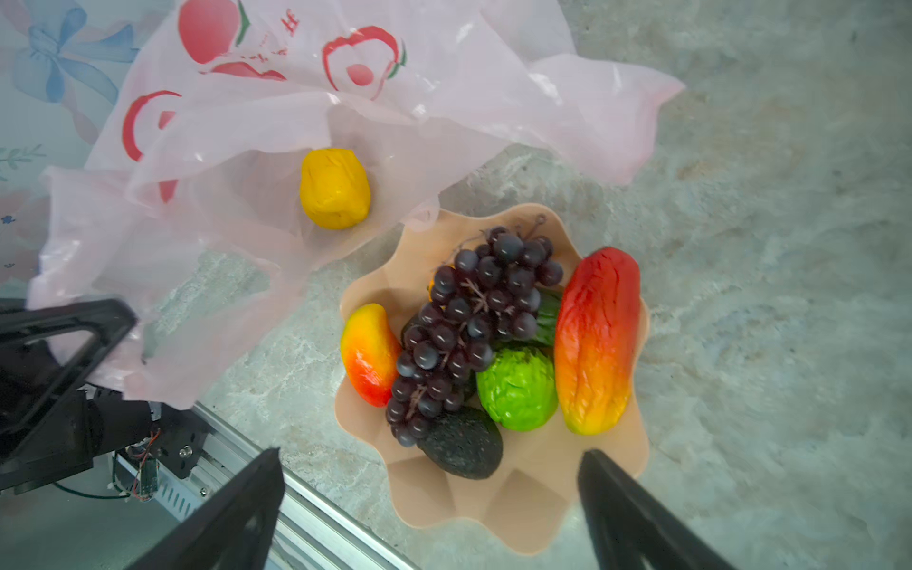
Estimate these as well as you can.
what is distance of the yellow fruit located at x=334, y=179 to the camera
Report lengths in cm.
30.7 cm.
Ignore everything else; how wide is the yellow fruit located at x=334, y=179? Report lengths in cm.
6.5 cm.
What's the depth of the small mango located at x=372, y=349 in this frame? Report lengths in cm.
25.8 cm.
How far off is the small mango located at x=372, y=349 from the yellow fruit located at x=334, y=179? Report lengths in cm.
15.8 cm.
